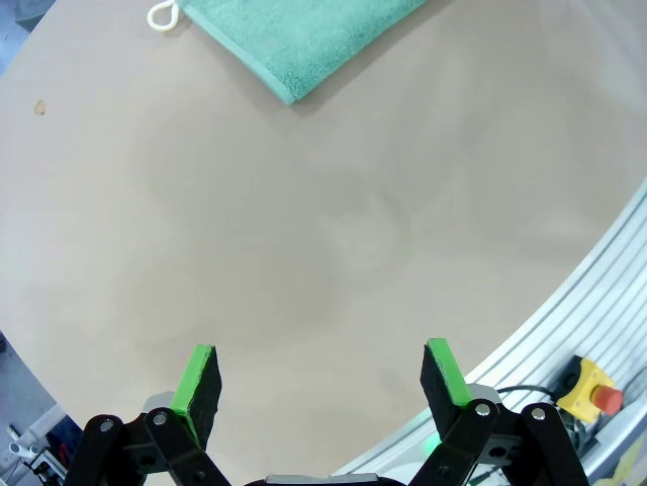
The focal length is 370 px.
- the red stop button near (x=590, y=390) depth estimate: 39.6 centimetres
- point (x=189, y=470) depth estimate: 7.2 centimetres
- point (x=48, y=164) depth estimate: 29.5 centimetres
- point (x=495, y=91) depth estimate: 27.5 centimetres
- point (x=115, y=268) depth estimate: 30.9 centimetres
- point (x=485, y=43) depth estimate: 26.8 centimetres
